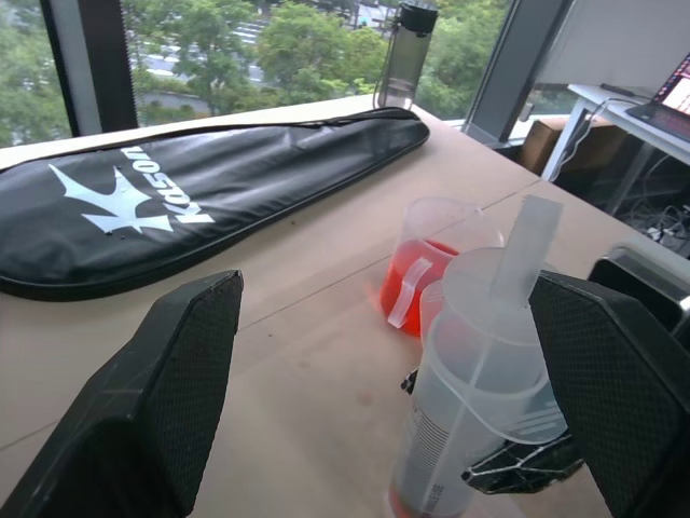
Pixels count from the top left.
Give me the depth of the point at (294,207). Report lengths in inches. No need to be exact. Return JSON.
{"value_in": 18}
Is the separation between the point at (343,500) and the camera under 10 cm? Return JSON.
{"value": false}
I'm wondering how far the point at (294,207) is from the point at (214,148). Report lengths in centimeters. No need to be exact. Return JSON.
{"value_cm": 14}
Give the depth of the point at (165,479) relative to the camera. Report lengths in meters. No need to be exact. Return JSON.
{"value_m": 0.06}
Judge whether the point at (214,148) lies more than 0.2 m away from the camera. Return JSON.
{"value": true}
